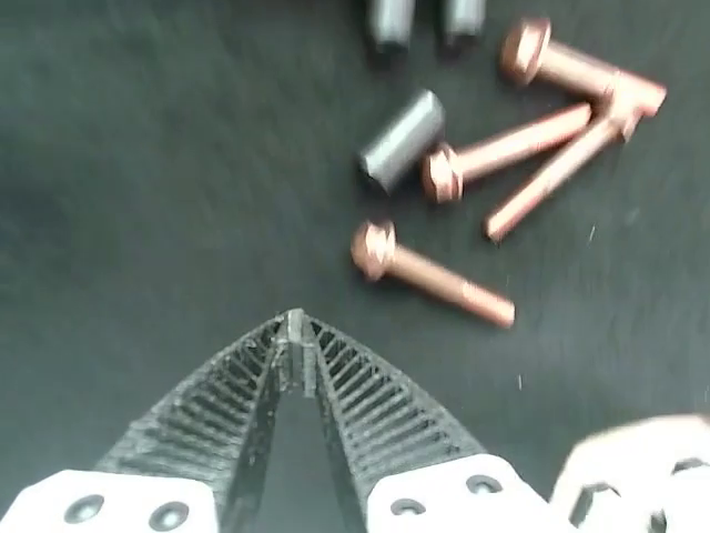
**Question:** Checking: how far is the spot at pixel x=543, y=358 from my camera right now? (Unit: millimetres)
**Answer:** 214 mm, roughly.

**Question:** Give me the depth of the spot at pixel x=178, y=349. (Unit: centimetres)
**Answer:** Close to 18.4 cm.

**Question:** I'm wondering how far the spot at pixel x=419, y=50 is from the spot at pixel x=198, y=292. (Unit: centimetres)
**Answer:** I'd say 12.3 cm.

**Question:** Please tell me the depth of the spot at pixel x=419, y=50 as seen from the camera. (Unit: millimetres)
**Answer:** Maybe 192 mm.

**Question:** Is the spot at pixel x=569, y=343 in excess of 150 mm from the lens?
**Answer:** Yes.

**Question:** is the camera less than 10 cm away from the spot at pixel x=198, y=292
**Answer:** No.

